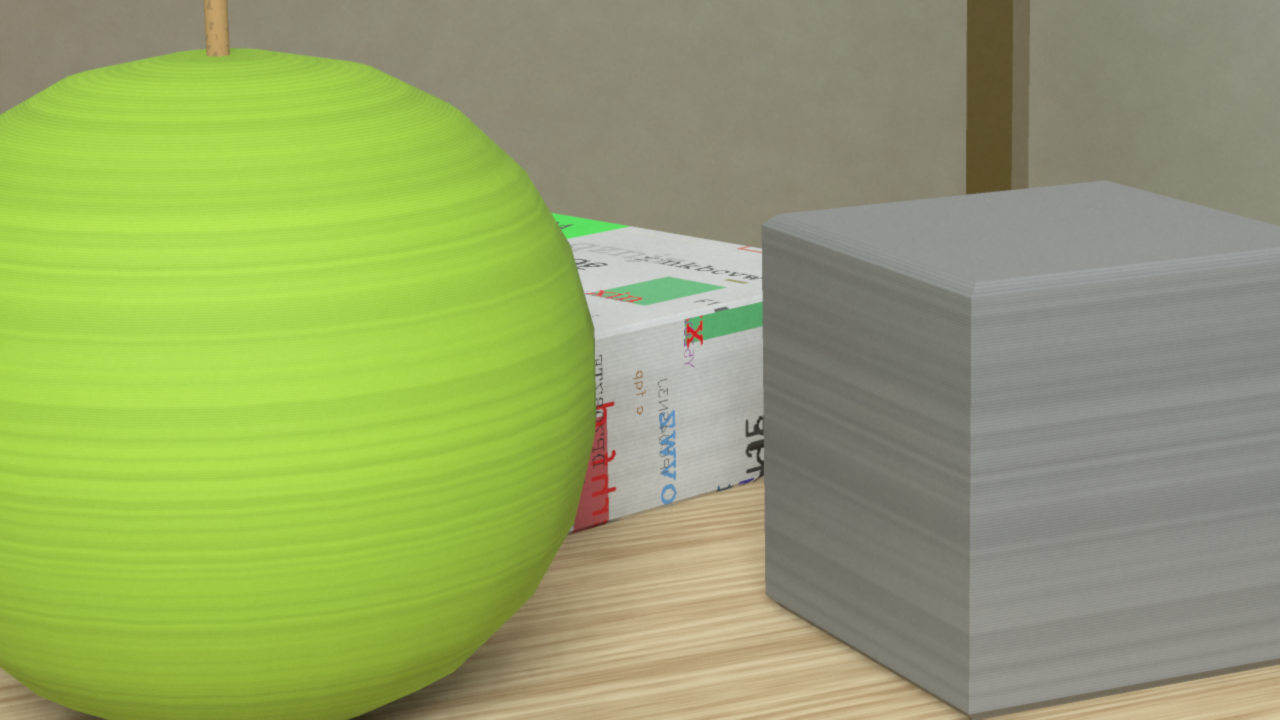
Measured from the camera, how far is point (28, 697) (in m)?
0.35

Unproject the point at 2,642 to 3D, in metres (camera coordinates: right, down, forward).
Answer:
(-0.066, 0.029, 0.313)

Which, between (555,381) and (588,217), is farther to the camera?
(588,217)

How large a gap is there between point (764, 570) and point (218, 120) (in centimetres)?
11.3

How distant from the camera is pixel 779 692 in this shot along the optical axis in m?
0.34

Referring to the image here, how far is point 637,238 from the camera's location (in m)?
0.47

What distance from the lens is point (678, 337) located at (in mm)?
415

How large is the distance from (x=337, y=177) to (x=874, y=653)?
0.09 meters

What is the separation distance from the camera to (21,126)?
12.41 inches

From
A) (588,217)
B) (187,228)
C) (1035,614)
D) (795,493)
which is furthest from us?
(588,217)

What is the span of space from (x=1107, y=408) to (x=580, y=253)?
0.14m

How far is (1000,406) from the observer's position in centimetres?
32.5

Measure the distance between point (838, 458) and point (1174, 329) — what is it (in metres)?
0.04

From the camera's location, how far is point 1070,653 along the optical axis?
335 mm

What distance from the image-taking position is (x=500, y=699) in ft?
1.12

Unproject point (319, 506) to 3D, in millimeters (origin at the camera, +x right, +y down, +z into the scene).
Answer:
(-31, 14, 298)

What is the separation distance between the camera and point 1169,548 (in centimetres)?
33.8

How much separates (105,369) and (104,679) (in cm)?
3.5

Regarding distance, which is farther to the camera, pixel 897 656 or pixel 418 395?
pixel 897 656

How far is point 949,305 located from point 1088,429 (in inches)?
0.83

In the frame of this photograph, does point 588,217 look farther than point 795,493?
Yes

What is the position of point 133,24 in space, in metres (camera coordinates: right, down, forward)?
(-0.746, -0.494, 4.478)

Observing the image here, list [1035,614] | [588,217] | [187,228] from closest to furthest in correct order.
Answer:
[187,228]
[1035,614]
[588,217]
